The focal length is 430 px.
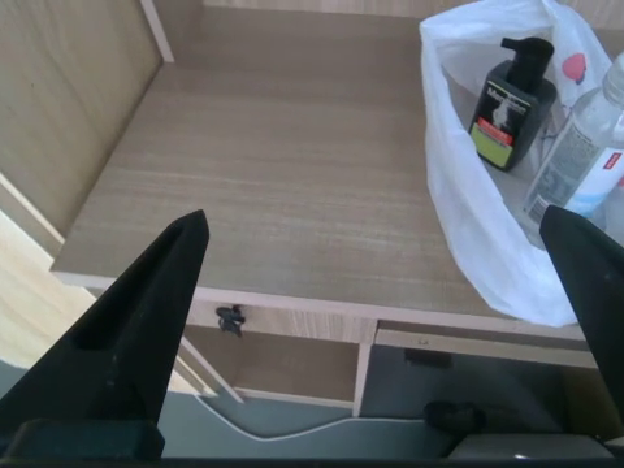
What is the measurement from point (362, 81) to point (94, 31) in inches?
12.47

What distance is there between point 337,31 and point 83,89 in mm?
357

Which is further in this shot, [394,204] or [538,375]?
[538,375]

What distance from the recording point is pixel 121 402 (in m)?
0.080

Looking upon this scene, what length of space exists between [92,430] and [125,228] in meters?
0.416

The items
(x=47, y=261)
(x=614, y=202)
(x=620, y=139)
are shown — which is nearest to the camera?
(x=620, y=139)

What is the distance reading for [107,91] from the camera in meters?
0.511

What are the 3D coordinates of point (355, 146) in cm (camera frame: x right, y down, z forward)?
(5.2, -10.2, 50.7)

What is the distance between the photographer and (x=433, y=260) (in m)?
0.416

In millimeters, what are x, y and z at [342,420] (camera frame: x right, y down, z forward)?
(74, 444, 1012)

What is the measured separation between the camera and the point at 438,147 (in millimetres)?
388

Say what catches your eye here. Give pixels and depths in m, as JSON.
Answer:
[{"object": "bag", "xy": [476, 222], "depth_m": 0.346}]

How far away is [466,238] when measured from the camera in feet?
1.191

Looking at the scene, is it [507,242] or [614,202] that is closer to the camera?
[507,242]

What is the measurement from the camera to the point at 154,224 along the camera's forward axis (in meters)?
0.452

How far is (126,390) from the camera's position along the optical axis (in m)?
0.083

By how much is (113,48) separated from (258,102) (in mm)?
173

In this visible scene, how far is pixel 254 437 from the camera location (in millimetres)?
1002
